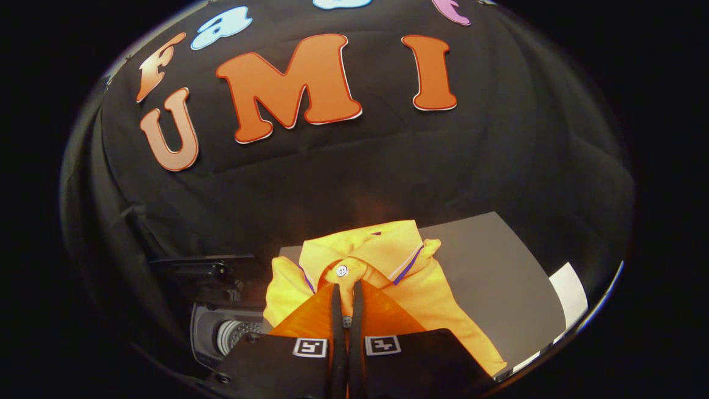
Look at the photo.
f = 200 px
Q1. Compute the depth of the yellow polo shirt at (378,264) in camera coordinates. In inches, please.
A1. 5.9 in

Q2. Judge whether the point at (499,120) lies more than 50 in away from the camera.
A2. No

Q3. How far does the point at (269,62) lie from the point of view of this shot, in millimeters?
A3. 369 mm

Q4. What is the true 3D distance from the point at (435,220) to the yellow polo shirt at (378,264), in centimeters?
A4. 74.0 cm

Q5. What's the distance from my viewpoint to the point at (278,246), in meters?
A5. 0.777 m

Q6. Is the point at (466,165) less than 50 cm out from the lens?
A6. No

